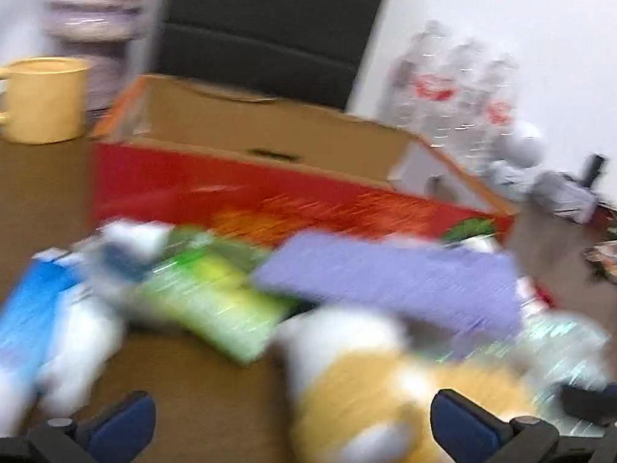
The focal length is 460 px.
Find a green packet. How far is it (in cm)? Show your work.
Position in the image: (195, 288)
Endpoints: (158, 264), (273, 336)
Apparent size = √((273 − 158)² + (336 − 264)²) = 136 px
Actual size ≈ 6.6 cm
Distance from the camera = focal length × actual size ÷ apparent size = 460 × 6.6 ÷ 136 = 22.3 cm
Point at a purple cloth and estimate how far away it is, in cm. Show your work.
Position in the image: (463, 291)
Endpoints: (260, 266), (518, 297)
Apparent size = √((518 − 260)² + (297 − 266)²) = 260 px
Actual size ≈ 13.8 cm
Distance from the camera = focal length × actual size ÷ apparent size = 460 × 13.8 ÷ 260 = 24.4 cm
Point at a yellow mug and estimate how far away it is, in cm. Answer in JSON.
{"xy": [46, 89], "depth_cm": 36.5}
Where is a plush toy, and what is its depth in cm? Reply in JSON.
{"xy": [368, 451], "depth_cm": 15.1}
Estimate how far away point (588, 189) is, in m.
0.747
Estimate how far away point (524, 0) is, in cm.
56.1
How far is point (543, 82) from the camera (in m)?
0.648
